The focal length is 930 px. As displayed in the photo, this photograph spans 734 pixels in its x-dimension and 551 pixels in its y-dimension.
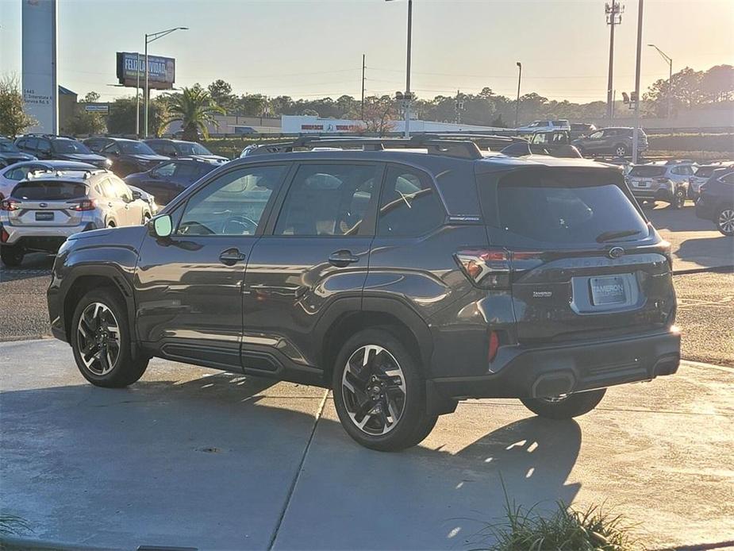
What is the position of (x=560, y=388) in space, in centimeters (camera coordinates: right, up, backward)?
(109, -64, -525)

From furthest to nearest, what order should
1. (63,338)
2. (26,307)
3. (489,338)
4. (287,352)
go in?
(26,307)
(63,338)
(287,352)
(489,338)

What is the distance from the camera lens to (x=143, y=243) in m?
7.04

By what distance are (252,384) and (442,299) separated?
2801 millimetres

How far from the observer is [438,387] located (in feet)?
17.7

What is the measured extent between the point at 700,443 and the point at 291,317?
280 cm

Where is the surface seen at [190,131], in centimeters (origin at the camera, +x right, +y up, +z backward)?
(-1221, 998, -6481)

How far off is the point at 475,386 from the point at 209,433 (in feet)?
6.37

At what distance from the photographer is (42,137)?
33.3m

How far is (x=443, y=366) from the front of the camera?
5344mm

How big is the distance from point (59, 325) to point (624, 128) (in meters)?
48.5

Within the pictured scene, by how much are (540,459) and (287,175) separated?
2514 mm

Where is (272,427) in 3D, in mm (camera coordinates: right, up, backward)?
(-643, -1034, -6363)

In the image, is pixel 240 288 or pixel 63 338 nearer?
pixel 240 288

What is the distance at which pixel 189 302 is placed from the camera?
21.8ft

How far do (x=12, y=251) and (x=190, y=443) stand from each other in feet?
34.5

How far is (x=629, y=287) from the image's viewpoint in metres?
5.64

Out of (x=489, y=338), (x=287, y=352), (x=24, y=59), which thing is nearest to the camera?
(x=489, y=338)

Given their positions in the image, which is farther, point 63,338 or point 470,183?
point 63,338

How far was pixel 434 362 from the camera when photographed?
5.39 m

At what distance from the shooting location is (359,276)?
5.72m

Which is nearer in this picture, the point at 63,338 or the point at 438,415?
the point at 438,415

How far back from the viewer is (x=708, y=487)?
17.4 ft
